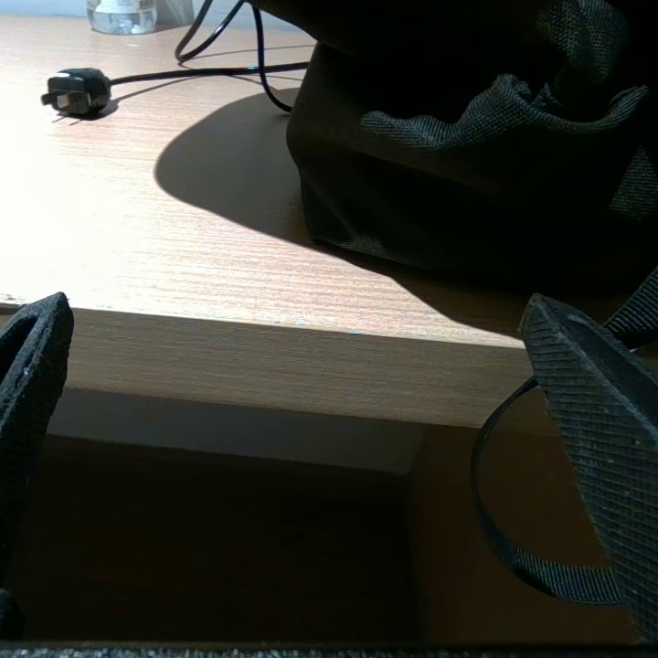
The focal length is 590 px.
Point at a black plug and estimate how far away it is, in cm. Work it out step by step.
Location: (77, 94)
Edge pixels: (47, 91), (110, 91)
Size in the image = 110 - 47 = 63 px
True size ≈ 3.9 cm
Distance from the camera = focal length * true size / size in the image = 590 * 3.9 / 63 = 36.5 cm
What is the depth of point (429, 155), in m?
0.19
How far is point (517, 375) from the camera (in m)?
0.20
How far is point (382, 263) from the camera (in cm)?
23.8
